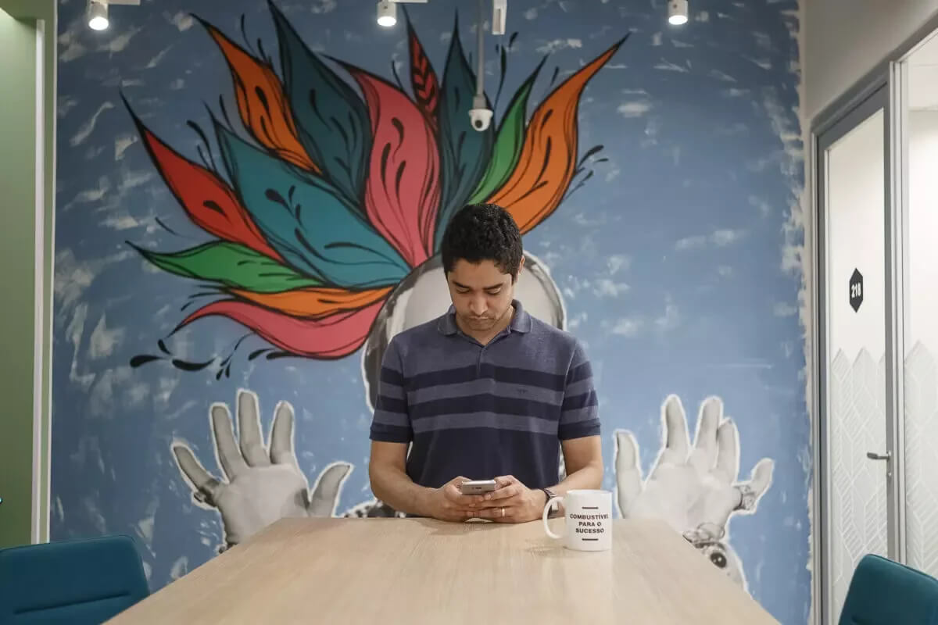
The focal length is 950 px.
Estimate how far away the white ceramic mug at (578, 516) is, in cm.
191.7
